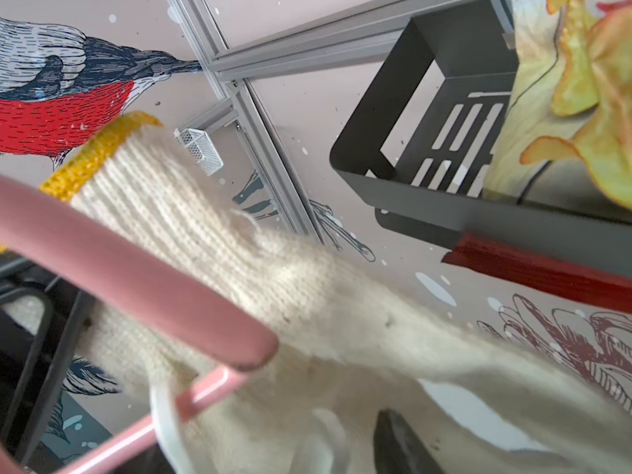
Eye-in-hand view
Q1. Turned upside down, would this picture show the yellow cuff located at [77, 172] on the gripper's left?
A1. no

Q2. Listing them right to left as the camera sees them, which should I name first, the yellow cuff located at [77, 172] or the stained canvas glove located at [362, 341]?
A2. the stained canvas glove

Q3. If y increases upward from the bottom of the image, is the y of the stained canvas glove located at [362, 341] minus the y of the yellow cuff located at [77, 172] positive or negative?
A3. negative

